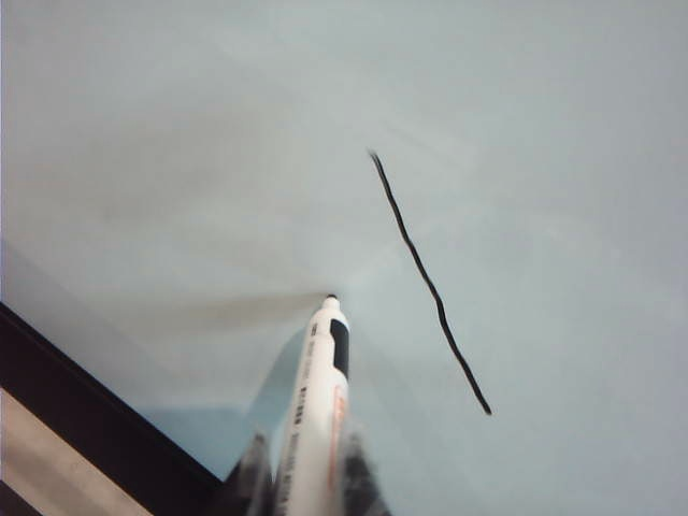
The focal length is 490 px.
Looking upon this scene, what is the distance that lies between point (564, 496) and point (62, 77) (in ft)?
0.876

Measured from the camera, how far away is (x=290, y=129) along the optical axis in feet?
0.576

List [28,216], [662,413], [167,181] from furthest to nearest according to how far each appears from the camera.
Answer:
1. [28,216]
2. [167,181]
3. [662,413]

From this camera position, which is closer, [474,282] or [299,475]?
[299,475]

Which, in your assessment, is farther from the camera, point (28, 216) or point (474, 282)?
point (28, 216)

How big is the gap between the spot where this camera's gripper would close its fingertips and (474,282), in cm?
8.9

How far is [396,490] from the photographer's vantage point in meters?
0.217

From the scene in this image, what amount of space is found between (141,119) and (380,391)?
15.1 cm

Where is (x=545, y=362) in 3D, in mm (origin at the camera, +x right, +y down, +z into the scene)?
(64, 35, 161)

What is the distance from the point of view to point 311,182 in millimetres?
179

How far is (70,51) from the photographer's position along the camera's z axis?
21.0cm

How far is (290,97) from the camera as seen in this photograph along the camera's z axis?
0.565 feet

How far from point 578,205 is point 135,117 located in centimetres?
17.5

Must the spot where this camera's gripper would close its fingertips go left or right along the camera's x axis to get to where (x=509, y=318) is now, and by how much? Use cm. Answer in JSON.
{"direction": "right", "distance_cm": 6.1}

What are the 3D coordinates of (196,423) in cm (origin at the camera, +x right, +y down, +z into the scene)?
(-8.5, 9.2, 27.0)

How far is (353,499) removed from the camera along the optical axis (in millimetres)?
79

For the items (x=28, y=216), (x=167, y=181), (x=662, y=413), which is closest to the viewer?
(x=662, y=413)

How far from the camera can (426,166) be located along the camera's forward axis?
15.7 centimetres

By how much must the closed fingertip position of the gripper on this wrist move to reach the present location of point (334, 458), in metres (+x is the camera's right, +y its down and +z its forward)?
(0.006, 0.004, 0.004)

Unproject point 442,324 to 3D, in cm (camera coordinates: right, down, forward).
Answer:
(3.3, 2.4, 17.4)

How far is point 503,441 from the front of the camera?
0.180 meters

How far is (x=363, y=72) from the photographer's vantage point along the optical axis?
0.518ft

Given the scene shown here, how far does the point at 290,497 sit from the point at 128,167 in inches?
6.99

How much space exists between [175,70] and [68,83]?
0.064 m

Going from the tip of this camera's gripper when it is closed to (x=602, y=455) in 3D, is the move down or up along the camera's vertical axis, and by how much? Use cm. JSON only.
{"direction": "down", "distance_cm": 2.9}

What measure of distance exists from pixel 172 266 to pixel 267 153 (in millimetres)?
82

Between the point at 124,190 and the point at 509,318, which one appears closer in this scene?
the point at 509,318
